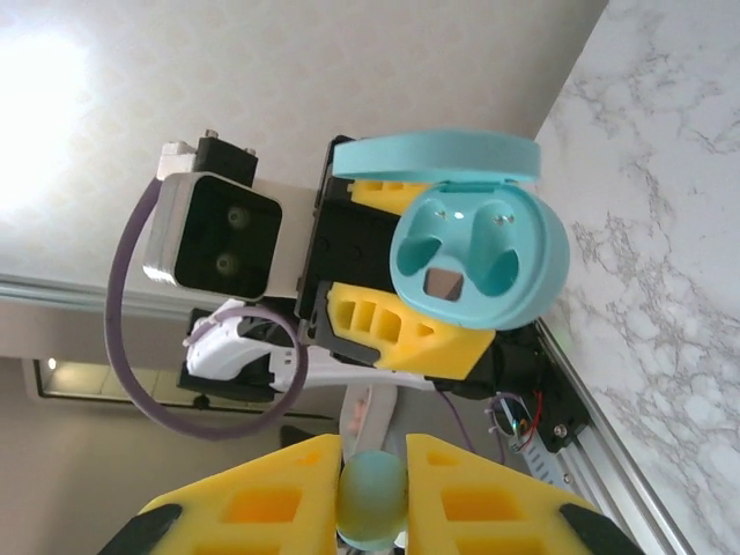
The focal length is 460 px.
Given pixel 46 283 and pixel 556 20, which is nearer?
pixel 556 20

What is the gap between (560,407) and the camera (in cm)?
51.1

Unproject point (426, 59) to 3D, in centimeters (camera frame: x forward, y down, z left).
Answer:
(61.5, -30.0, -7.6)

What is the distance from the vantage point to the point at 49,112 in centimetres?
57.9

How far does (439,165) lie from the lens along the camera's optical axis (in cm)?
9.5

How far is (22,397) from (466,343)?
274.4cm

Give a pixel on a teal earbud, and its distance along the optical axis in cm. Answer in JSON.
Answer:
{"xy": [372, 497], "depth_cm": 8.1}

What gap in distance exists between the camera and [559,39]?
0.628m

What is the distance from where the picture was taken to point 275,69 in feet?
1.937

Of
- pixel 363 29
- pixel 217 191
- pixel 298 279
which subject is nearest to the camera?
pixel 217 191

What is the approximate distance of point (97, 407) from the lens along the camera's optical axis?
2.258 metres

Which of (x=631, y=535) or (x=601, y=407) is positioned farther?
(x=601, y=407)

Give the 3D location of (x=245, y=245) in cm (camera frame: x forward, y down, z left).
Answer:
(17.2, -1.3, 4.7)

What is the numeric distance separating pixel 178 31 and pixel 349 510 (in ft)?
2.033

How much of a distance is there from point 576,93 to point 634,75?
9.1 cm

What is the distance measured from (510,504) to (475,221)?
0.250ft

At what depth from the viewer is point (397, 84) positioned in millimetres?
630

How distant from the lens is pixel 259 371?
0.511 metres
